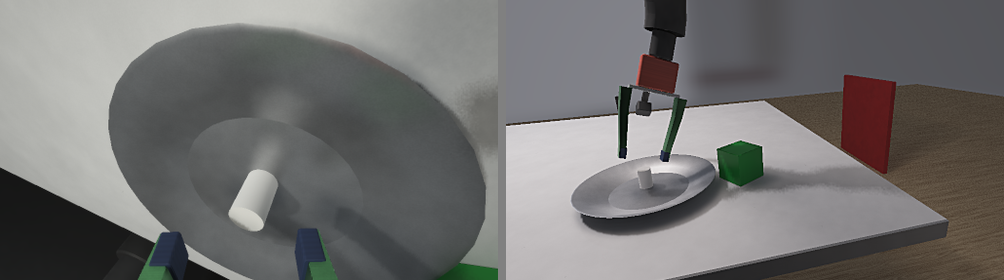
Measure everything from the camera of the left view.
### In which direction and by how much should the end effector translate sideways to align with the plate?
Right 4.5 cm

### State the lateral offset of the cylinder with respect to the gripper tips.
Right 0.8 cm

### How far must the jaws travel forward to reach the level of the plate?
3.5 cm

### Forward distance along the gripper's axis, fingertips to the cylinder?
2.2 cm

